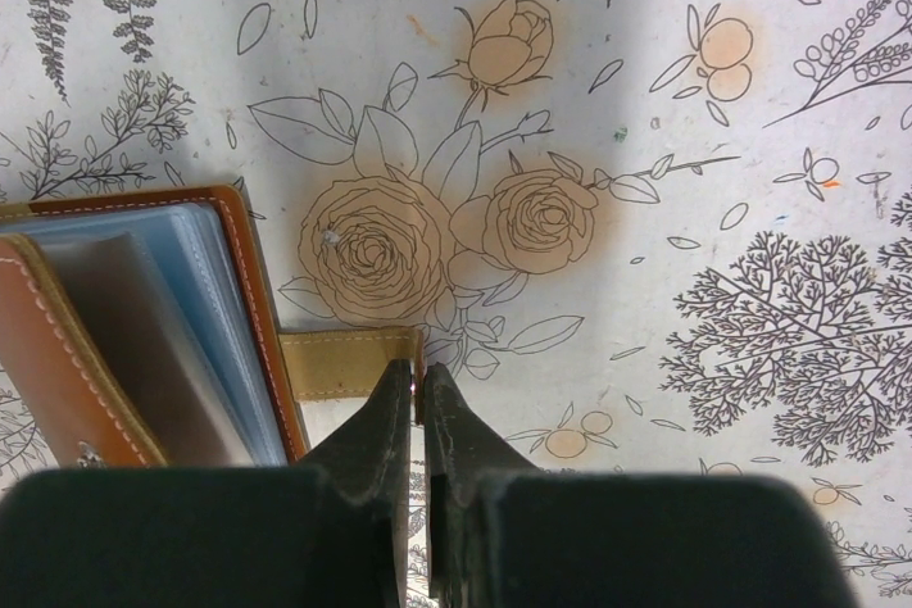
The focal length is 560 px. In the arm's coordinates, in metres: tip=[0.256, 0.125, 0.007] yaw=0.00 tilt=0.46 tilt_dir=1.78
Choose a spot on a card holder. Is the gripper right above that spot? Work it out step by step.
Card holder: pixel (3, 246)
Going straight down, the gripper lands at: (421, 367)
Gap right in the image ~ -0.073 m
Gap up in the image ~ 0.047 m
Image right, in the arm's axes = (cos(yaw), sin(yaw)) = (cos(0.00), sin(0.00)) = (1.000, 0.000)
Image up, in the arm's axes = (-sin(yaw), cos(yaw)) = (0.000, 1.000)
Move = gap right * image right + gap up * image up = -0.073 * (1.000, 0.000) + 0.047 * (0.000, 1.000) = (-0.073, 0.047) m
Goal = tip + move = (0.256, 0.125) + (-0.073, 0.047) = (0.183, 0.172) m
Length of the move = sqrt((-0.073)**2 + 0.047**2) = 0.087 m
Lined up (within 0.02 m)? 0.087 >= 0.02, so no
